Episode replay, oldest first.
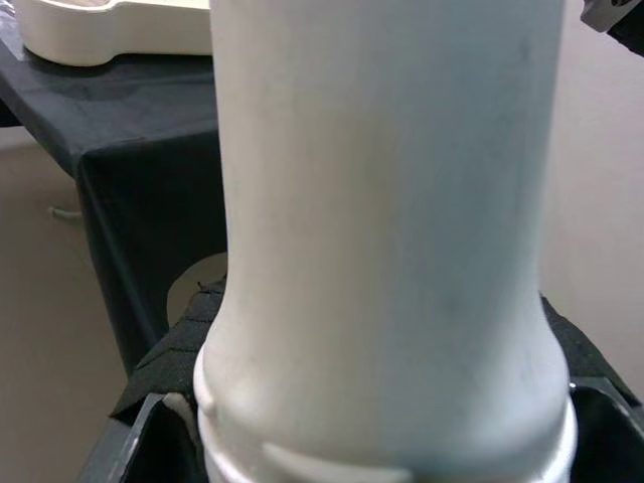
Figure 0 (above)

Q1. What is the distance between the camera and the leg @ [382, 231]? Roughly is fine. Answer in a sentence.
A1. I'd say 2 in.

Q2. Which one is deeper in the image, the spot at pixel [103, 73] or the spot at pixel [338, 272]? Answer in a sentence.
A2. It would be the spot at pixel [103, 73].

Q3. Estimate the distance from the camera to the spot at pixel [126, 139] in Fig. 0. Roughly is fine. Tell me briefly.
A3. Somewhere near 9 in.

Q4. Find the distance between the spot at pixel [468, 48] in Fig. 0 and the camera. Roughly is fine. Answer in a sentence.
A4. The spot at pixel [468, 48] in Fig. 0 sits about 2 in away.

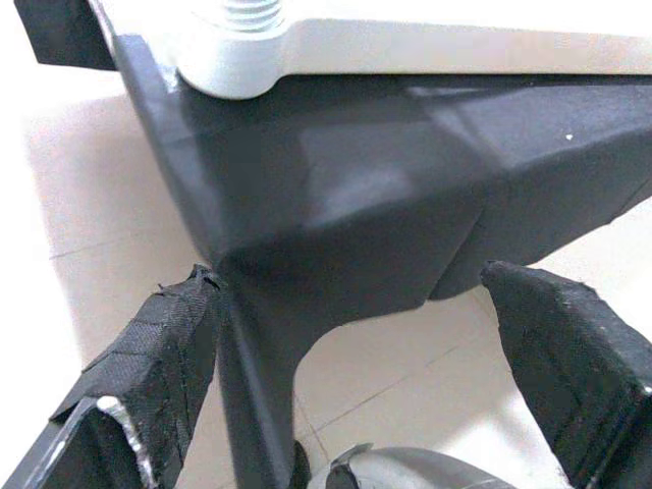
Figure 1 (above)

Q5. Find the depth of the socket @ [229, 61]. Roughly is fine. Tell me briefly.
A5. 7 in.

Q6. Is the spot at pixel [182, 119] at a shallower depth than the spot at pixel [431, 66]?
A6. yes

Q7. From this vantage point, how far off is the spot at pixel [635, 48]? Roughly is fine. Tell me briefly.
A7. Roughly 13 in.

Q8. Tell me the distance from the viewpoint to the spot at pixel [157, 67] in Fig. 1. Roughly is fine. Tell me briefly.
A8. About 8 in.

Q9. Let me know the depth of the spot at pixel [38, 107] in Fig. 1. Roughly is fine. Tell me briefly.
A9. Roughly 39 in.

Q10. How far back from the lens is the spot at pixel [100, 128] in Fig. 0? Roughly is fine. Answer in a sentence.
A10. I'd estimate 9 in.

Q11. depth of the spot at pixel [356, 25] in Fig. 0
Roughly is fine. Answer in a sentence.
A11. The camera is 2 in from the spot at pixel [356, 25] in Fig. 0.

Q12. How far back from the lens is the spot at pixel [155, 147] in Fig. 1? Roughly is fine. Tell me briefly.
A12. Roughly 7 in from the viewpoint.

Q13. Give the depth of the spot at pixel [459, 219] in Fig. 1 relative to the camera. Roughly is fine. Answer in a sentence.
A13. I'd estimate 9 in.

